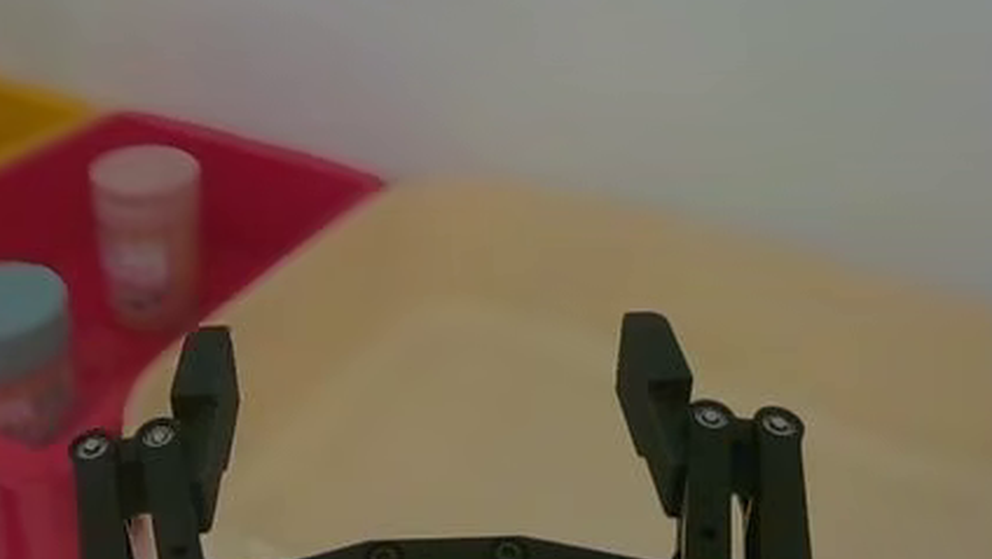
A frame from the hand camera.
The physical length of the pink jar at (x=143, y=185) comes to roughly 8.9 centimeters.
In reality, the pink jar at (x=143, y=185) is 4.5 centimeters wide.
